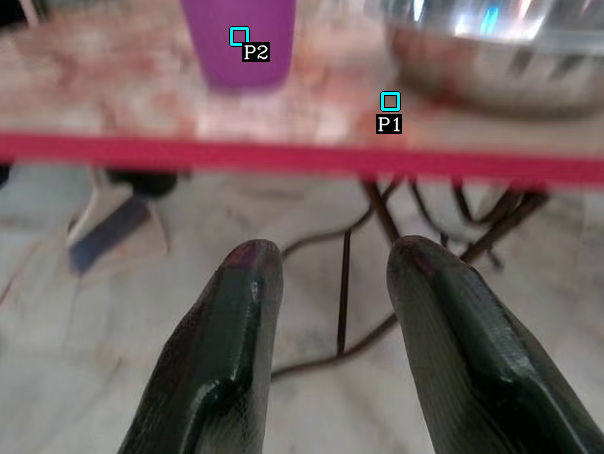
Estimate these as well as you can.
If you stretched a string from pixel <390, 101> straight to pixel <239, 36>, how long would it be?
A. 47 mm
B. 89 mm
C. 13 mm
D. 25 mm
B
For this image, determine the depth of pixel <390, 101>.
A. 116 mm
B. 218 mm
B
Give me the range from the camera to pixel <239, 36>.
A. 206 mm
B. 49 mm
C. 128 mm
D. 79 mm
A
